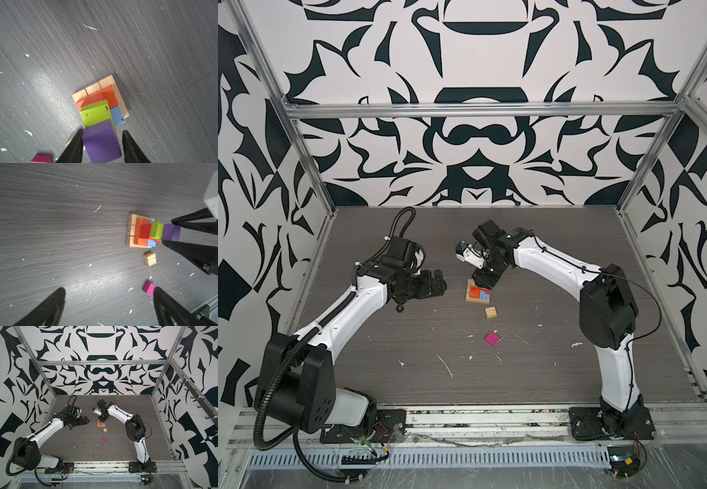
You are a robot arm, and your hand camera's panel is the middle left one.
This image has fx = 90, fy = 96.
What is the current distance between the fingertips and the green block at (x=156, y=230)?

14.1cm, roughly.

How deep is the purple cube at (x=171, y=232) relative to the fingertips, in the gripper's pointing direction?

9.4cm forward.

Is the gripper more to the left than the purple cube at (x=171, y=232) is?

yep

